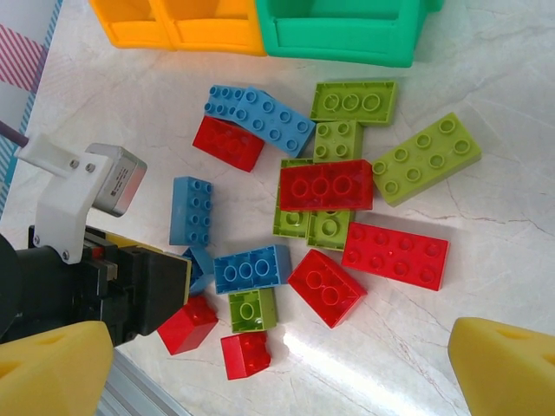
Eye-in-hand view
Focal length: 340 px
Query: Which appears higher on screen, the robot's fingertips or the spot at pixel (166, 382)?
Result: the robot's fingertips
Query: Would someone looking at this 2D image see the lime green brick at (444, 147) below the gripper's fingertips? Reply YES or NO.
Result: NO
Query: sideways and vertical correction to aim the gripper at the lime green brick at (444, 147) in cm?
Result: right 10.6 cm, up 1.3 cm
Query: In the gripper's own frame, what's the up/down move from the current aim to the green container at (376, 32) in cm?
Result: up 7.9 cm
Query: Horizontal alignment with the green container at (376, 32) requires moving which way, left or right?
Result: right
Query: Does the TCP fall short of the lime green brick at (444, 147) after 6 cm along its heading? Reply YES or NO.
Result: YES
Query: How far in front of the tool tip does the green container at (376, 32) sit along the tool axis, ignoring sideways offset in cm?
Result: roughly 18.4 cm
